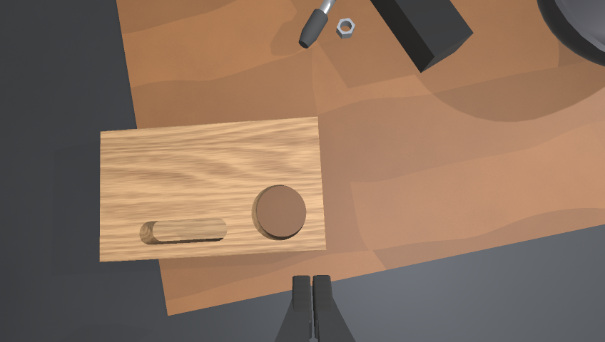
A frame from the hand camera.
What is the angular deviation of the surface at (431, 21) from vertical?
90 deg

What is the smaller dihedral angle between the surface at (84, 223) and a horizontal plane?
0 deg

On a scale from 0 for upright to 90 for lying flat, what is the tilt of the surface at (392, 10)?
0 deg

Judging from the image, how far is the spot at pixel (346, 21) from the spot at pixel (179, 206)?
14 centimeters

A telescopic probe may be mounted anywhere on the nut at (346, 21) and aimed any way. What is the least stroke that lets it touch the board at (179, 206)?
5 centimeters

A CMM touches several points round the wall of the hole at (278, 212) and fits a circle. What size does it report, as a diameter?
3 centimeters

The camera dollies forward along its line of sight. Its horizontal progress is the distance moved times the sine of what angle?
6 deg

